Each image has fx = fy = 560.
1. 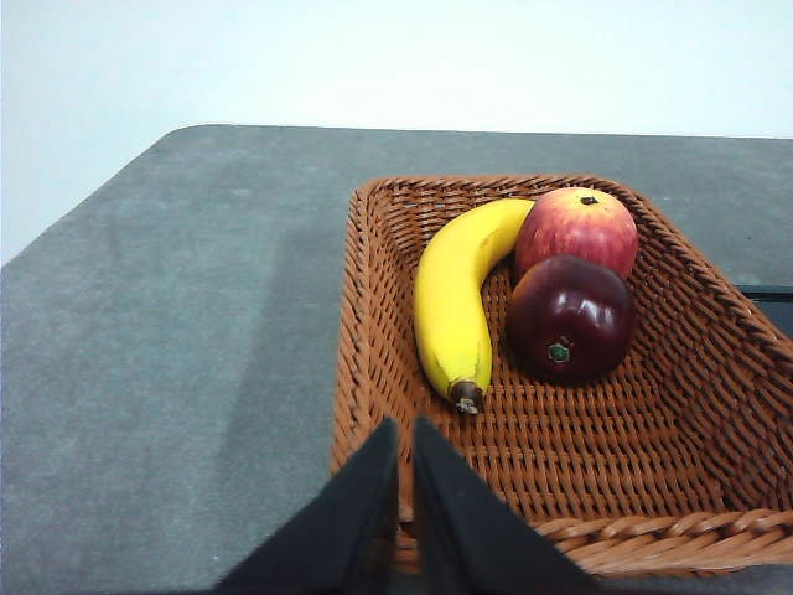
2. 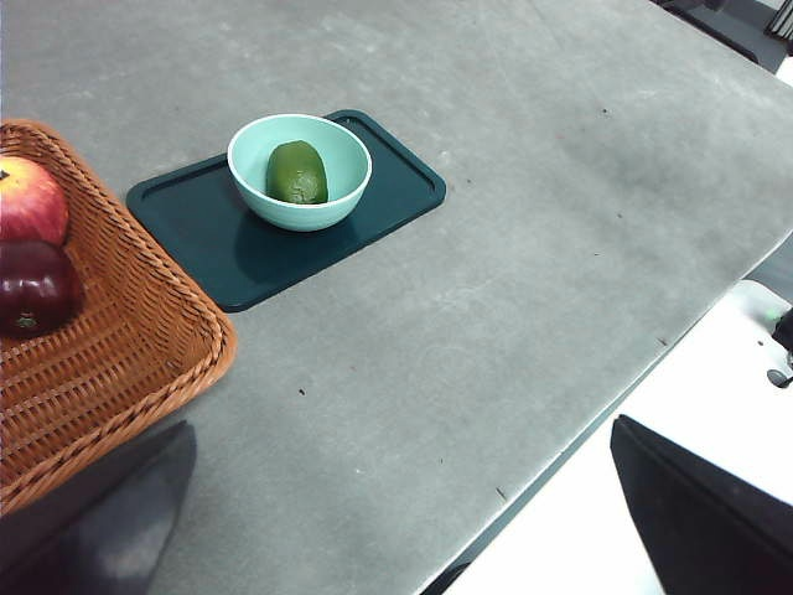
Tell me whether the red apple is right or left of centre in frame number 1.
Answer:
right
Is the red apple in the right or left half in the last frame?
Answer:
left
